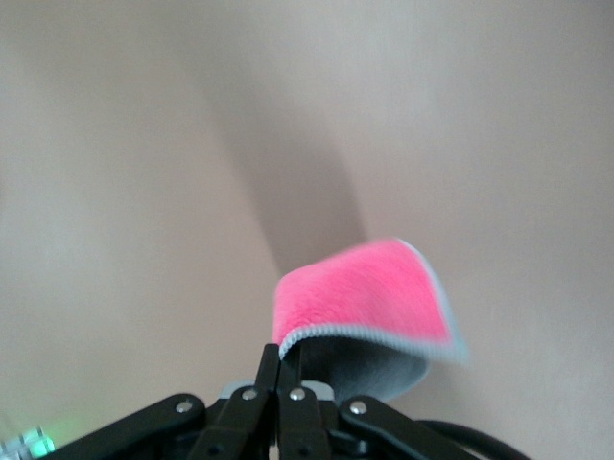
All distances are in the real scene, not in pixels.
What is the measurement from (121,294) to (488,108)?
471 millimetres

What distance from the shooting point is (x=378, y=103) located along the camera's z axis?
37.2cm

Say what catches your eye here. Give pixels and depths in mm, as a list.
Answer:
- towel (369, 305): 189 mm

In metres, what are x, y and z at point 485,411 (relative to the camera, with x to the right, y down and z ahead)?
(0.177, 0.181, 0.369)

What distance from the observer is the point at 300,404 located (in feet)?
0.368

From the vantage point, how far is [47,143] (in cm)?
48.2

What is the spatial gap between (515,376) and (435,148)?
23.7 cm

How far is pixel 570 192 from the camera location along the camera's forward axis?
0.335 meters

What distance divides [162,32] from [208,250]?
259 millimetres

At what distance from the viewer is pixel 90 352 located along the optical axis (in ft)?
1.617

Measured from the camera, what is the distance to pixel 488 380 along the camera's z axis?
0.366m

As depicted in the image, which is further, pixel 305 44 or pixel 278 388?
pixel 305 44

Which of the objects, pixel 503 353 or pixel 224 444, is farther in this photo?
pixel 503 353

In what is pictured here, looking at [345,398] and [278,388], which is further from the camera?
[345,398]

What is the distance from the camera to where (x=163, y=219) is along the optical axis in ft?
1.466

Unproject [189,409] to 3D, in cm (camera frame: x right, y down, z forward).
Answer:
(-3.5, 5.2, 10.8)

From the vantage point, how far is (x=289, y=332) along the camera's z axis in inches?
6.19

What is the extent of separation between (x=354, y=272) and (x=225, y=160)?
0.260 m
